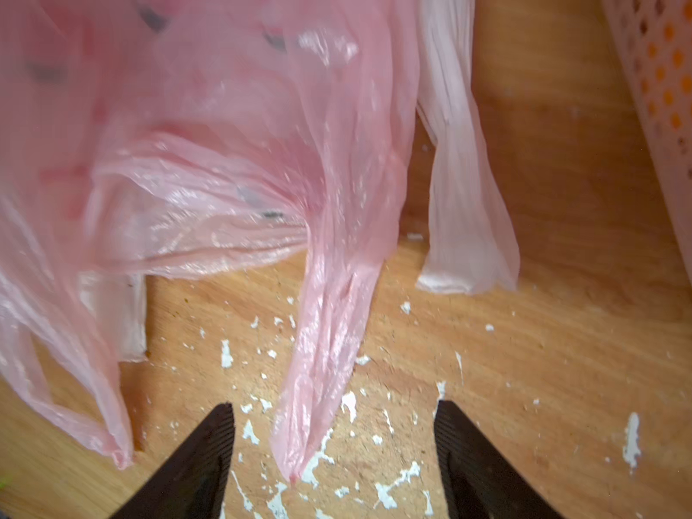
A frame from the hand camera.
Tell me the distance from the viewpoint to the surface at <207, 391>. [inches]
9 in
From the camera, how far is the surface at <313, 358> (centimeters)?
20 cm
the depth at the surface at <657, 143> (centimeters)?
15 cm
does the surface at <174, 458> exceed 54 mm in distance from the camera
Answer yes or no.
yes
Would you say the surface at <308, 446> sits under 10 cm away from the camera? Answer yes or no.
no
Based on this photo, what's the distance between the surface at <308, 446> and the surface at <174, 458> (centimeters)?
16 cm
